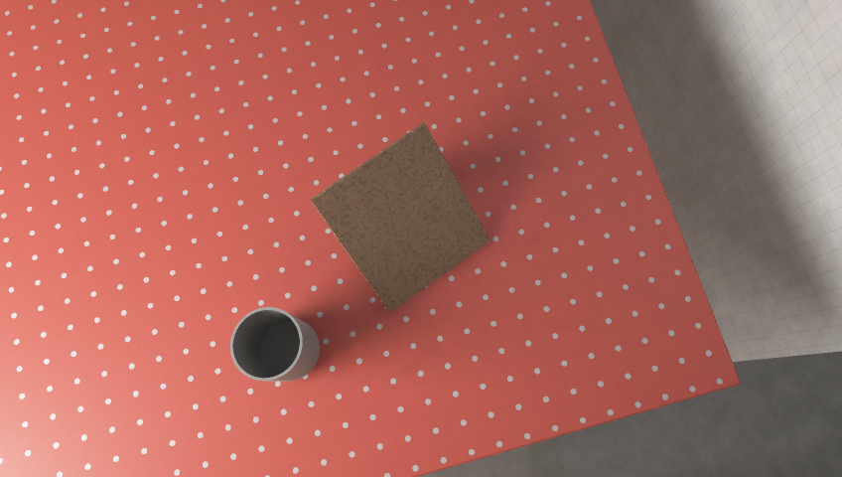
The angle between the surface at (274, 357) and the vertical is 90°.
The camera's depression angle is 76°.
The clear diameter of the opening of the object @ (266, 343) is 7 cm.
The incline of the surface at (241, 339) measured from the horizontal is 90°.
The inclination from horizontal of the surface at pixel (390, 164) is 39°.
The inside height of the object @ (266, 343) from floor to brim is 9 cm.
